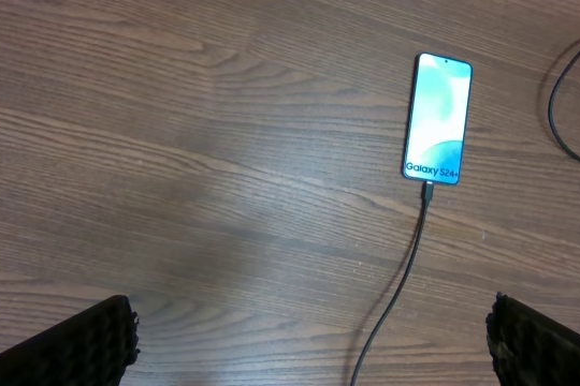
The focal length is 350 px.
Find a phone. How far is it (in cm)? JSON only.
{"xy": [437, 118], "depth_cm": 43.0}
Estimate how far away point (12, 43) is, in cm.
35.2
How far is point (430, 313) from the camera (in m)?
0.434
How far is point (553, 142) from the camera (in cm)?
47.3
